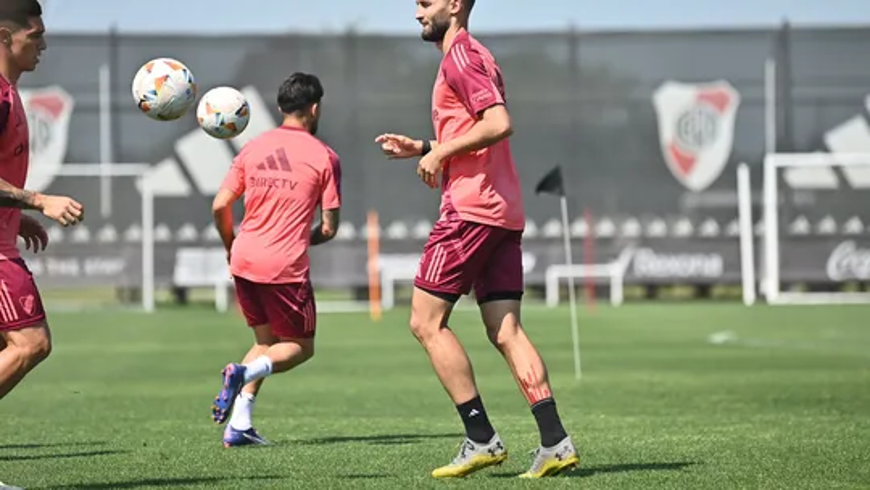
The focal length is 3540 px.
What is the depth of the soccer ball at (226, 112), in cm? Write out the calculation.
Edge pixels: (196, 112), (249, 112)
True size ≈ 28.7 cm
Size in pixels = 249 − 196 = 53 px
Distance = focal length × true size ÷ size in pixels = 3540 × 28.7 ÷ 53 = 1916.9 cm
